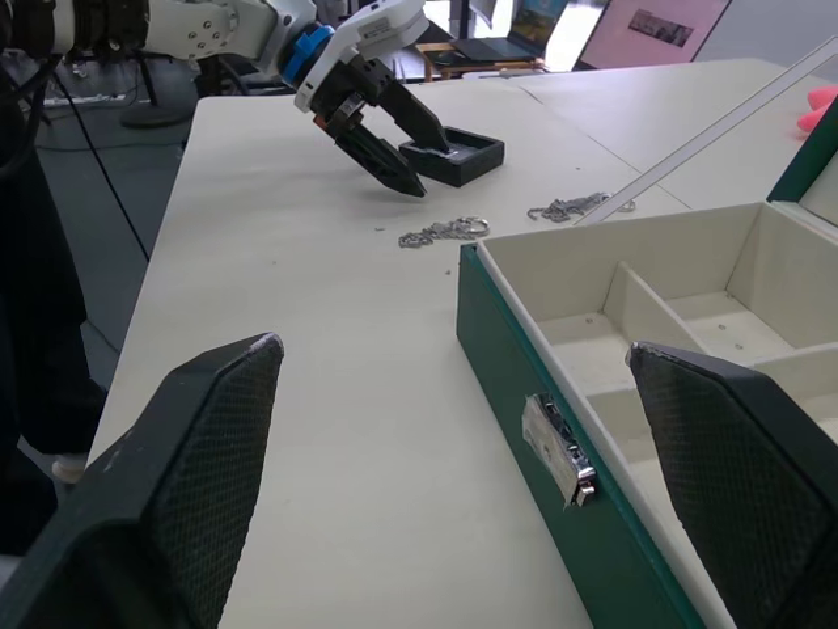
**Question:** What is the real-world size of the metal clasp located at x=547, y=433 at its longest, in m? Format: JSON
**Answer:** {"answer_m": 0.037}

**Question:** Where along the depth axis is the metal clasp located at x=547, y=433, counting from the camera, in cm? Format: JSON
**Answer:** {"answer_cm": 16.2}

